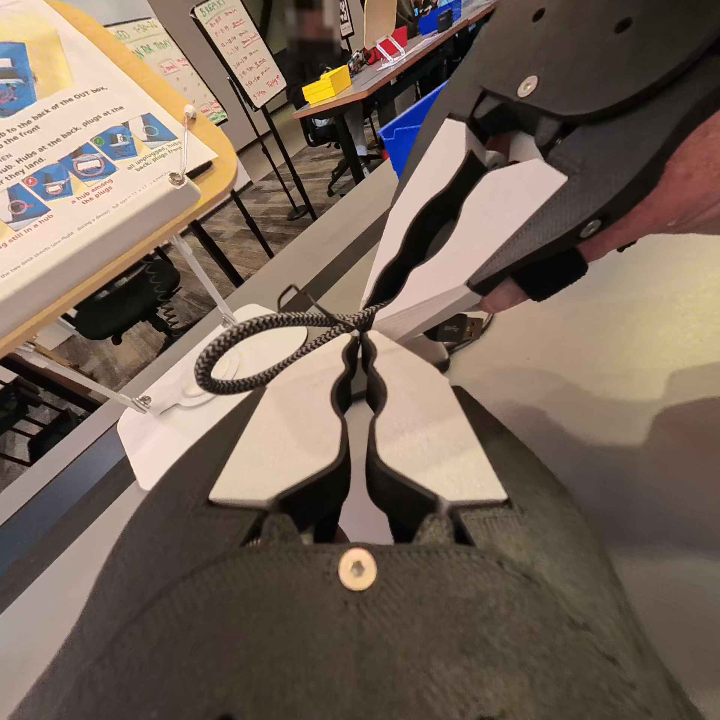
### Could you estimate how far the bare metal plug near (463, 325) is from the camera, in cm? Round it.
16 centimeters.

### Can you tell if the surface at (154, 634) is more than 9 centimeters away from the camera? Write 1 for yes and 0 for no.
0

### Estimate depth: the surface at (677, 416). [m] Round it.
0.17 meters.

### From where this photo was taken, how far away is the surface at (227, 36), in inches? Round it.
45 inches.

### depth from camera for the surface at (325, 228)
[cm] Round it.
52 centimeters.

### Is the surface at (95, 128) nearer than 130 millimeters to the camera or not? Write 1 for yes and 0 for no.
0

